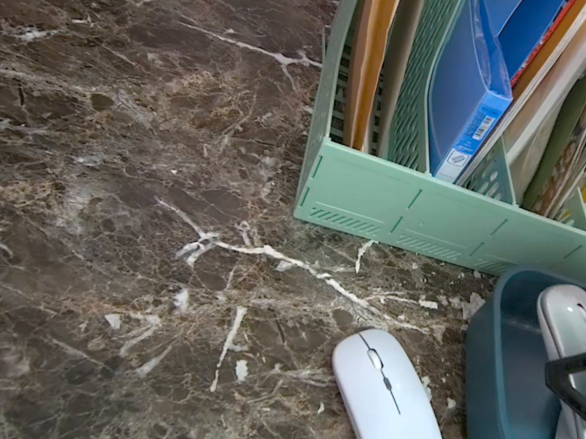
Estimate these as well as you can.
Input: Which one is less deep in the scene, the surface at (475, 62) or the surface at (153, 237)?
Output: The surface at (475, 62) is closer.
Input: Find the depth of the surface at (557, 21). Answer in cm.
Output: About 29.2 cm.
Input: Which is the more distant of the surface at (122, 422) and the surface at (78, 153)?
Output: I think the surface at (78, 153).
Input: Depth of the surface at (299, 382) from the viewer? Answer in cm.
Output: Roughly 31.7 cm.
